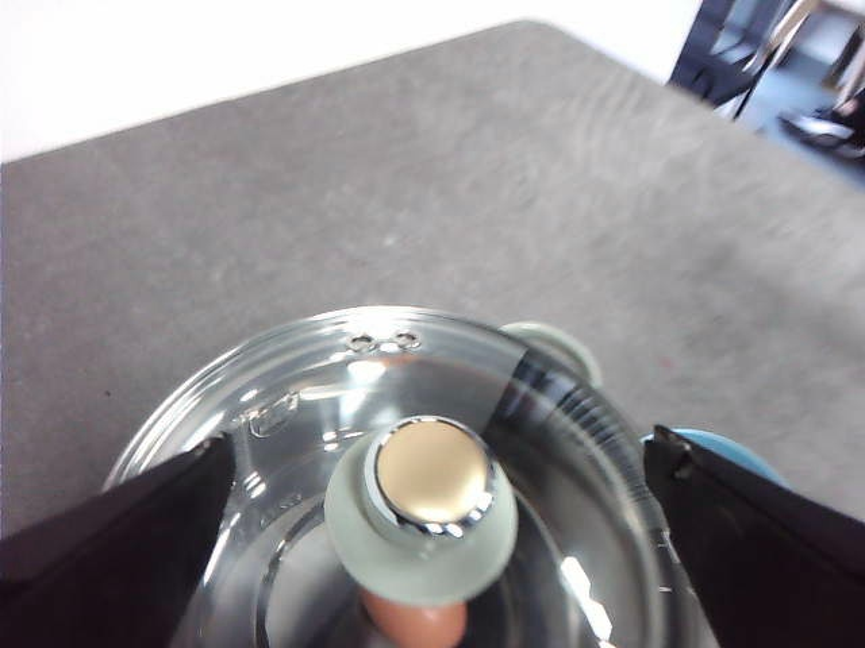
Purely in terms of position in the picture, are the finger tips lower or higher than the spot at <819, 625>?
Higher.
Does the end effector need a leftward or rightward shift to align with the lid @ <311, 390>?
Left.
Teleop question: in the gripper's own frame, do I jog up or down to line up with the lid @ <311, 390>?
Down.
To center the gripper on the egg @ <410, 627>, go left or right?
Left.
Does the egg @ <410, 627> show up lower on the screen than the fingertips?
Yes.
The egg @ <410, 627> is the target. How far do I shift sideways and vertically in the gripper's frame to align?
0.6 inches left, 6.4 inches down.
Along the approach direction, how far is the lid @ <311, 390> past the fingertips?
~6.8 inches.
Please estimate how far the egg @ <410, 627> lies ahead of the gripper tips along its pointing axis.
~4.5 inches.
